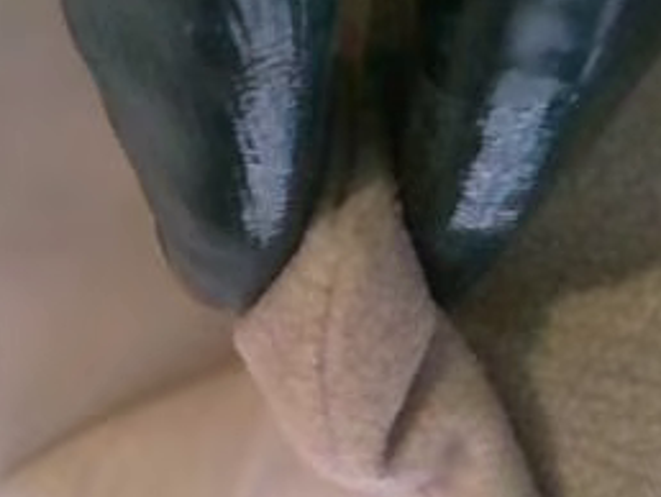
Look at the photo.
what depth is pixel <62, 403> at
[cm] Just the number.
85.7
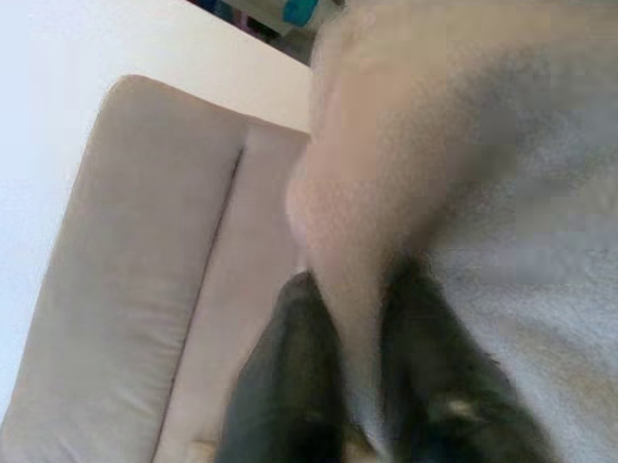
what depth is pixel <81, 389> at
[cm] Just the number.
62.1
